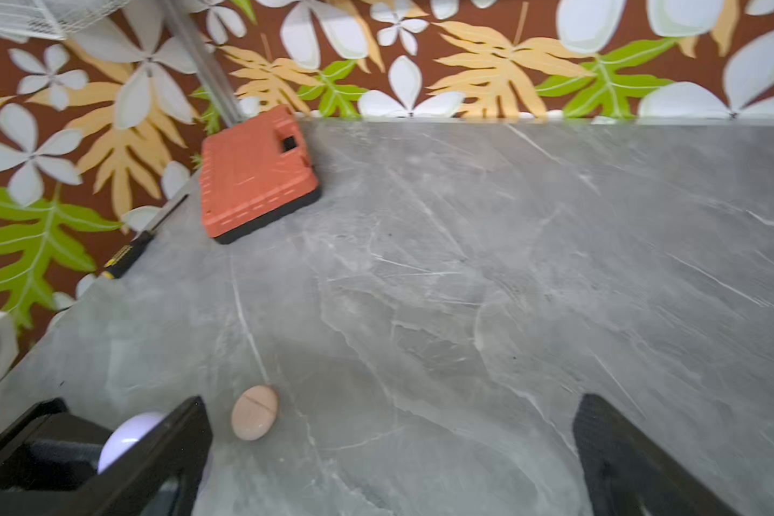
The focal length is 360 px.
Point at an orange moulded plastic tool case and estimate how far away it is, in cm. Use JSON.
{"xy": [260, 181], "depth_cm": 59.2}
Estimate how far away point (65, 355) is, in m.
0.531
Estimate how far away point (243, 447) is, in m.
0.383
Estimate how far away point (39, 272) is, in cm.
61.1
